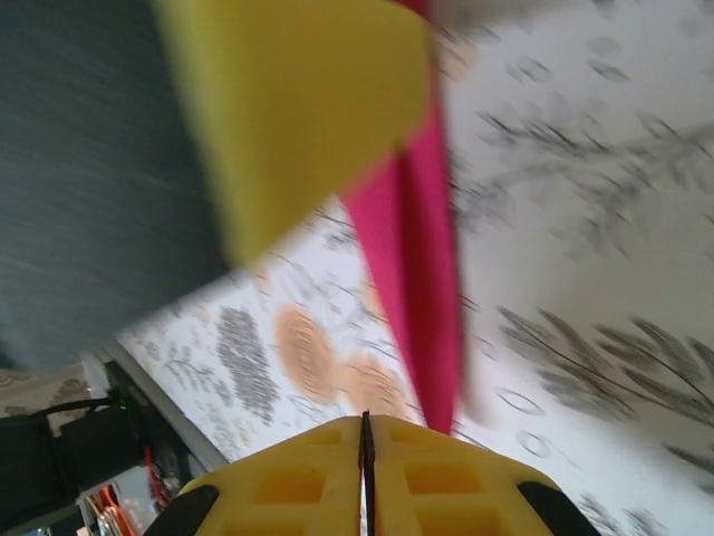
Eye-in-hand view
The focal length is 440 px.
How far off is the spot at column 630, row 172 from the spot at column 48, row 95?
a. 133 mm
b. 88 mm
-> b
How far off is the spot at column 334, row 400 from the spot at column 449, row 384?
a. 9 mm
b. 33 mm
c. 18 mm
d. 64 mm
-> d
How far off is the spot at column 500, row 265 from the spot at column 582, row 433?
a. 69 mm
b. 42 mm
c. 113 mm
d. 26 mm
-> b
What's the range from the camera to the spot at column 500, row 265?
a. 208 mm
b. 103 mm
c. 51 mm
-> b
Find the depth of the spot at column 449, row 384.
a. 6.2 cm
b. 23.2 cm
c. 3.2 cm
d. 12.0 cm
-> d
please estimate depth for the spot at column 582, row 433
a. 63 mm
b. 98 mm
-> b
